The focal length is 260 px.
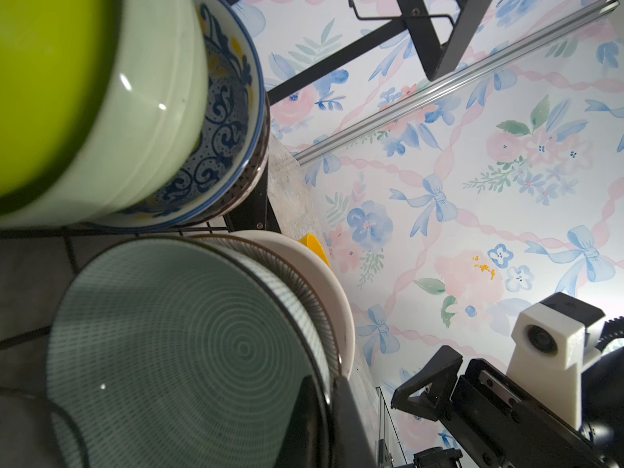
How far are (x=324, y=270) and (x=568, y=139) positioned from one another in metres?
0.891

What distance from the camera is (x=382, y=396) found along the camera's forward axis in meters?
0.726

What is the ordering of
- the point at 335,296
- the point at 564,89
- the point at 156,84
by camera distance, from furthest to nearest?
the point at 564,89 > the point at 335,296 > the point at 156,84

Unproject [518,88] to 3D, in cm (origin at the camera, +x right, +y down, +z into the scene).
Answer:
(58.2, -38.1, 70.8)

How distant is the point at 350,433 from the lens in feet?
0.214

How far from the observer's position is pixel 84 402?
0.103m

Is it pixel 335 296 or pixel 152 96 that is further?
pixel 335 296

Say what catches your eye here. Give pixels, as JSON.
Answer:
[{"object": "pale teal bowl", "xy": [184, 344]}]

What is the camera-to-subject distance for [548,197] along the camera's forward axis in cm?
66.3

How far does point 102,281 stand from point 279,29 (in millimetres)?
484

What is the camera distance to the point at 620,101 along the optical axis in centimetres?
63.7

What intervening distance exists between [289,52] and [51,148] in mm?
520

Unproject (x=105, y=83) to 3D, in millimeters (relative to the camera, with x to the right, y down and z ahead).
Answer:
(-49, -34, 66)

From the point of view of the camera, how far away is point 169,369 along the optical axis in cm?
12.1

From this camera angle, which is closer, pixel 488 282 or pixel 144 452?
pixel 144 452

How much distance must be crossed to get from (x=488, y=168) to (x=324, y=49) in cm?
53.7

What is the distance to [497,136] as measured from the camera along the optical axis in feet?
2.339

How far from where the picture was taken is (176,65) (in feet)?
0.254
